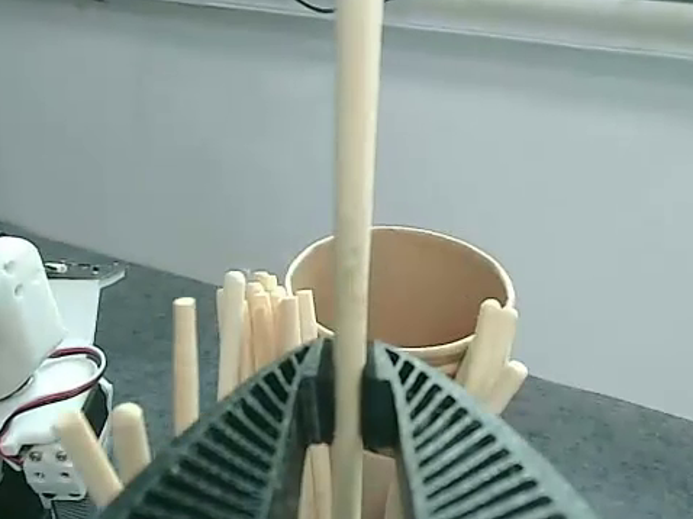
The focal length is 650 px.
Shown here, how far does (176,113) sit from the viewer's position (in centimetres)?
72.9

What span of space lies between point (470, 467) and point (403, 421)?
1.5 cm

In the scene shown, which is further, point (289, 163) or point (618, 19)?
point (289, 163)

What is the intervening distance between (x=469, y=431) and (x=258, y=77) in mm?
607

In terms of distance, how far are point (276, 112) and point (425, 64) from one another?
0.169m

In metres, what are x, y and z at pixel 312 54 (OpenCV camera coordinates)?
(-0.033, -0.196, 0.621)

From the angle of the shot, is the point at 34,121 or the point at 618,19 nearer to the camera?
the point at 618,19

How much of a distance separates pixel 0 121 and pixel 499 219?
65.6 cm

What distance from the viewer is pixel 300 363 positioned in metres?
0.124

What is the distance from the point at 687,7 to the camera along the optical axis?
1.384ft

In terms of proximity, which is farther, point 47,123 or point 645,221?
point 47,123

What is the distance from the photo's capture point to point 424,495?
0.290ft

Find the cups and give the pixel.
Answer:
(406, 295)

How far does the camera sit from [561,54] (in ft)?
1.707

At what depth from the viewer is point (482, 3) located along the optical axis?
0.483m

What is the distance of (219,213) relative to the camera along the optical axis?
759mm

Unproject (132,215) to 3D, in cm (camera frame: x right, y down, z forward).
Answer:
(-26.1, -5.5, 82.8)

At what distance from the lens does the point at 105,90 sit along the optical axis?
2.506 feet
